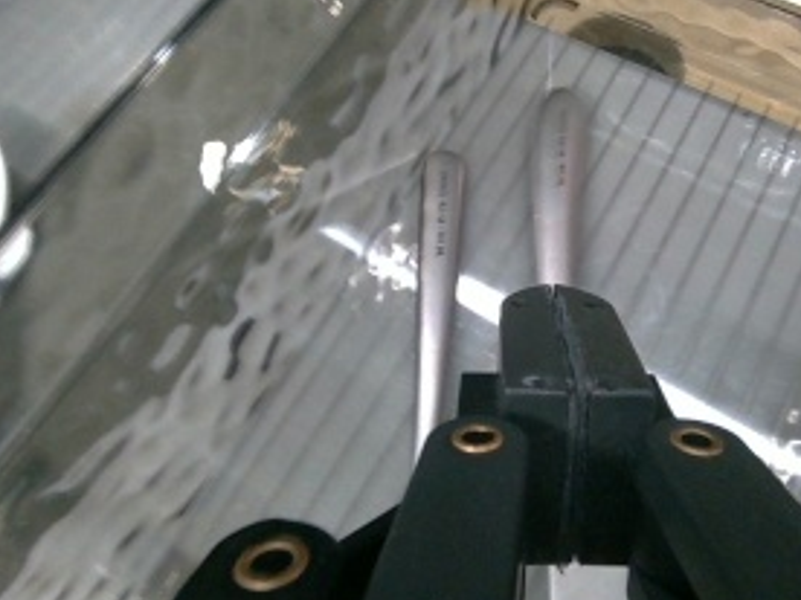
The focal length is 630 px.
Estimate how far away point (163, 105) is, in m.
0.14
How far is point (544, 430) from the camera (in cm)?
8.0
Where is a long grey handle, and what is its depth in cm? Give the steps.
Pixel: (558, 157)
Endpoints: (532, 184), (581, 189)
Apparent size = √((581 − 532)² + (189 − 184)²) = 49 px
Real size ≈ 1.6 cm
Distance = focal length × real size ÷ apparent size = 630 × 1.6 ÷ 49 = 20.6 cm
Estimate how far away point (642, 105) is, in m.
0.21
